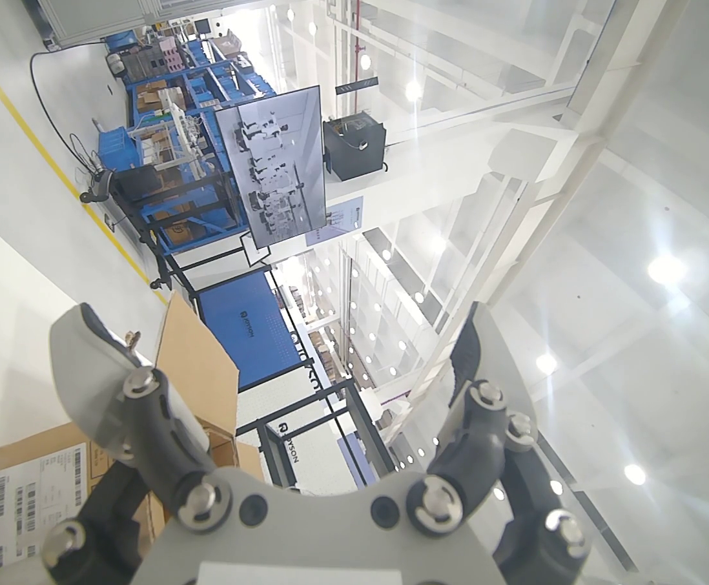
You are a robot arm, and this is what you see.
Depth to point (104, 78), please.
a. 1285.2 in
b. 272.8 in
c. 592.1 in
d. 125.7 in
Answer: d. 125.7 in
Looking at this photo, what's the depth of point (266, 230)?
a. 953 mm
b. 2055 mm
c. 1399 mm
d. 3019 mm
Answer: d. 3019 mm
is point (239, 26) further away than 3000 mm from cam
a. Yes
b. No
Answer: a. Yes
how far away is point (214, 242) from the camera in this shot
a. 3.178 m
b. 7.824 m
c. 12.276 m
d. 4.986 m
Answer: a. 3.178 m
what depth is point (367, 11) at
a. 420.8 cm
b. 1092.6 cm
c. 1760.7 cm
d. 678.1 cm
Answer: a. 420.8 cm
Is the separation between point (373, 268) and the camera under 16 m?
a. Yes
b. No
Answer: a. Yes
